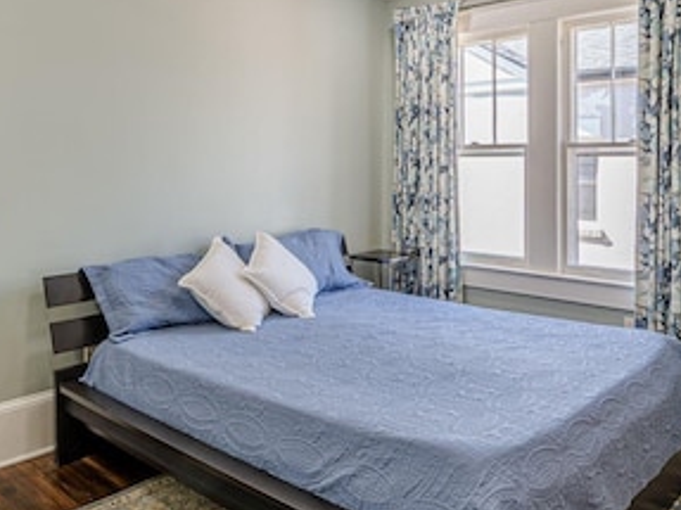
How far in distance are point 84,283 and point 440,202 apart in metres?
2.47

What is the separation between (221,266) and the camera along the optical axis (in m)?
3.52

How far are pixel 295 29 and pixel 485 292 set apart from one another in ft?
7.19

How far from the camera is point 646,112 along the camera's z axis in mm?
3816

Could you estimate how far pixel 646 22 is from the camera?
3742mm

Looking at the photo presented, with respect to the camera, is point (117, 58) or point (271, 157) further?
point (271, 157)

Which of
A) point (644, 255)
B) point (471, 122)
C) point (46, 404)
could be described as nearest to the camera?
point (46, 404)

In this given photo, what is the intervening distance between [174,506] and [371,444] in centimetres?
111

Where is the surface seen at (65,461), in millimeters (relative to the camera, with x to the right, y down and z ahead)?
(-1297, 948, 3202)

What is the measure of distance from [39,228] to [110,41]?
1.03m

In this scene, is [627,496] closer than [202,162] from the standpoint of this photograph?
Yes

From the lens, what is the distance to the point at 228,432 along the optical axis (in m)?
2.51

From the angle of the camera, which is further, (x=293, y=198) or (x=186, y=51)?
(x=293, y=198)

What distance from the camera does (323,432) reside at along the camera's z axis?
2271mm

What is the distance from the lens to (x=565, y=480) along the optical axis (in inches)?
83.1

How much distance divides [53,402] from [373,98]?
3050mm

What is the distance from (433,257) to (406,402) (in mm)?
2459

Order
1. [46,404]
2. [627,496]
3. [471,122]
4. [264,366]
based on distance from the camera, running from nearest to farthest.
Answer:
1. [627,496]
2. [264,366]
3. [46,404]
4. [471,122]

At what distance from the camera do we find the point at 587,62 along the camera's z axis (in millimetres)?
4161

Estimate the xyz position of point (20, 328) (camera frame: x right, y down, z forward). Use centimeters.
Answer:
(-154, 34, 317)

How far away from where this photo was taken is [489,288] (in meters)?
4.72

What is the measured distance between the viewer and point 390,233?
17.2 ft

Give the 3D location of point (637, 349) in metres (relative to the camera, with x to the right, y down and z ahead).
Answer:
(1.22, 0.37, 3.02)
